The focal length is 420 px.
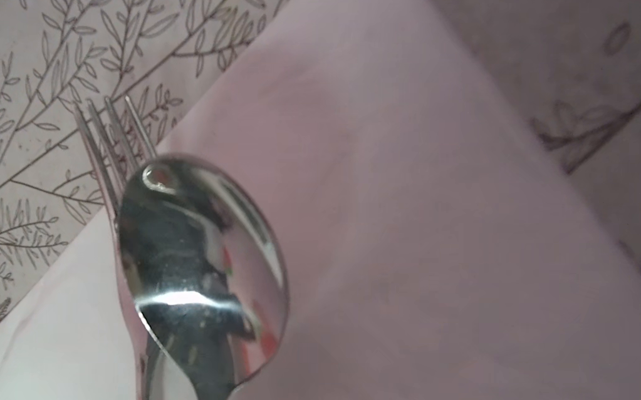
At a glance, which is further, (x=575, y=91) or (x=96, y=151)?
(x=96, y=151)

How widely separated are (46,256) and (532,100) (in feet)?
0.40

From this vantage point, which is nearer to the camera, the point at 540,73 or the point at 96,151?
the point at 540,73

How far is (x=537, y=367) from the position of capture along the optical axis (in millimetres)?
84

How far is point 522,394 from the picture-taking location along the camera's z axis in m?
0.08

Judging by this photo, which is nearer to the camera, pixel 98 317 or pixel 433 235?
pixel 433 235

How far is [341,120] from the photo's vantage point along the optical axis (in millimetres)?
88

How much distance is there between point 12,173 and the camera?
0.365 ft

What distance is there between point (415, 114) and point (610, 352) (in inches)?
1.93

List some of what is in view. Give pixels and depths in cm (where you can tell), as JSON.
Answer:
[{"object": "white paper napkin", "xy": [430, 273], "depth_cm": 8.6}, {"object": "fork", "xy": [115, 137], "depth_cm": 10.1}, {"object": "silvery spoon", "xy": [202, 266]}]

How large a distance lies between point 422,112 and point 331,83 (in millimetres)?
17

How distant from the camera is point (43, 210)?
109 millimetres

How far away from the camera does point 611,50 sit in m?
0.08

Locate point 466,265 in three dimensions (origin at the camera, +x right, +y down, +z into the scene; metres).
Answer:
(0.025, 0.012, 0.085)

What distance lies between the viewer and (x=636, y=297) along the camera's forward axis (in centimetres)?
8.1

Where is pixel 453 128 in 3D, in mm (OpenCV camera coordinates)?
(22, -11, 84)

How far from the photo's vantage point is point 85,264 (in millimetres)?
106
